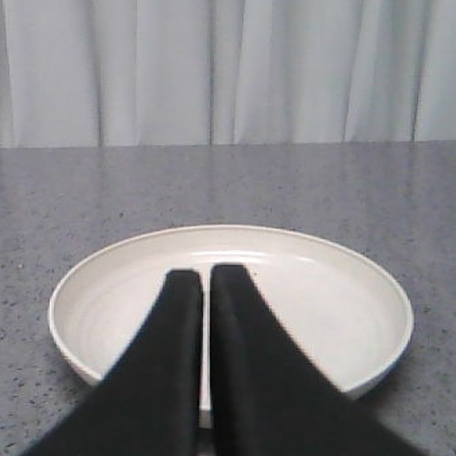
Along the tool's pointing axis, how far past the tip is the white plate in inches? about 9.1 inches
Do we move right or left to line up with the white plate? right
